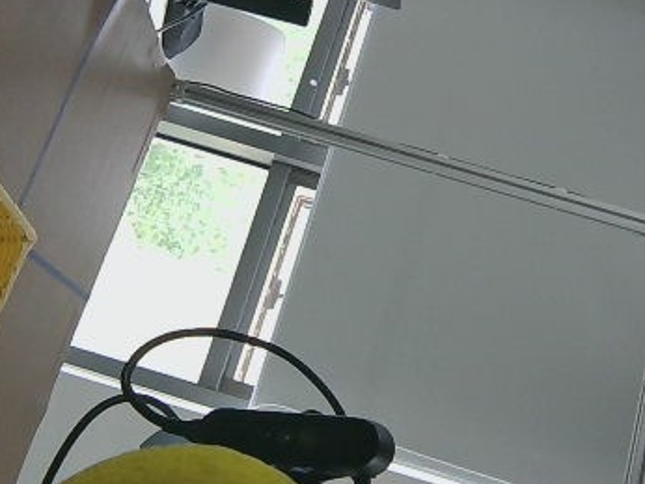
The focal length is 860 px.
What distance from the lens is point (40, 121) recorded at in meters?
1.012

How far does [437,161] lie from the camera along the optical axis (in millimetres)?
1473

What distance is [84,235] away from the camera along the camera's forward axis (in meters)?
1.290

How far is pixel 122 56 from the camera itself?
1200 mm

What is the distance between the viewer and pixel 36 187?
1057mm

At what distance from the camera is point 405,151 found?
4.791ft

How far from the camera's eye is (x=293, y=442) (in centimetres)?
39.5

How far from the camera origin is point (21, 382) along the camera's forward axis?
1220mm

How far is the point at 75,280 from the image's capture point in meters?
1.315
